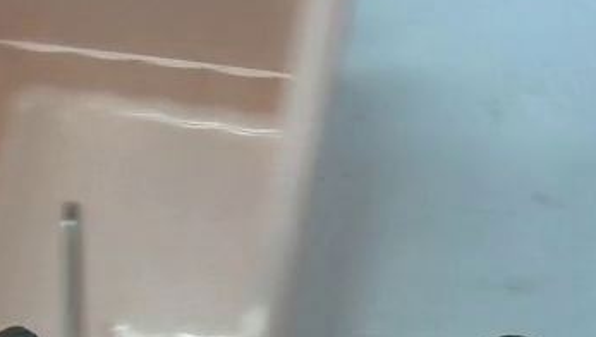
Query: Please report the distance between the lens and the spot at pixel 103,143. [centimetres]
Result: Roughly 39 cm
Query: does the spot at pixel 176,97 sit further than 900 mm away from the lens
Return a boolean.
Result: False
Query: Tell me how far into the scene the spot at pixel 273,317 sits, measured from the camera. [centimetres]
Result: Roughly 21 cm
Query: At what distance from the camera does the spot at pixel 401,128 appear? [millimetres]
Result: Roughly 376 mm
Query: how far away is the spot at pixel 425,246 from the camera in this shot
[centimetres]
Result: Roughly 36 cm
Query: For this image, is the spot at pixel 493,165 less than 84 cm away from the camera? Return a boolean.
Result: True
